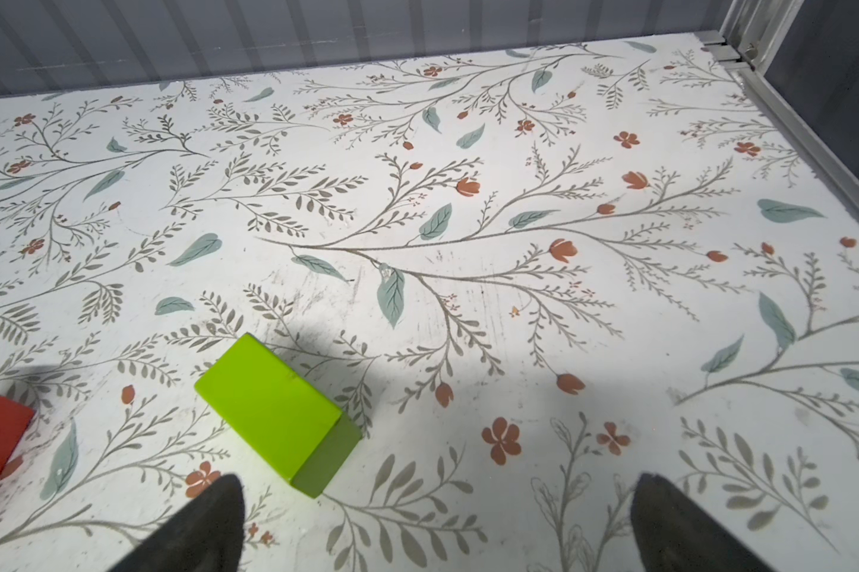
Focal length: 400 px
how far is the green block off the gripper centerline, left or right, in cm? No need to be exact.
left 6
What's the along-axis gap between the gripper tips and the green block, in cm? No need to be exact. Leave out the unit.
5
